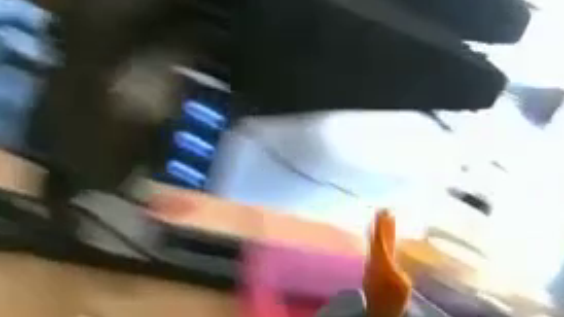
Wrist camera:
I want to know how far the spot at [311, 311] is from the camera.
Seen from the camera, the spot at [311, 311] lies at a depth of 64.4 centimeters.

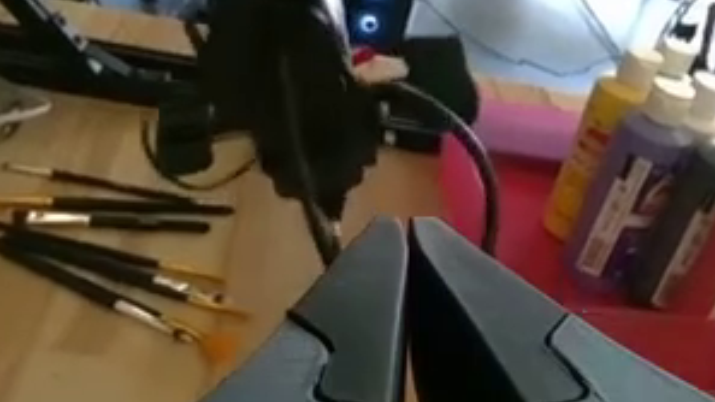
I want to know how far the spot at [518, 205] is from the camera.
Seen from the camera, the spot at [518, 205] lies at a depth of 66.6 centimeters.

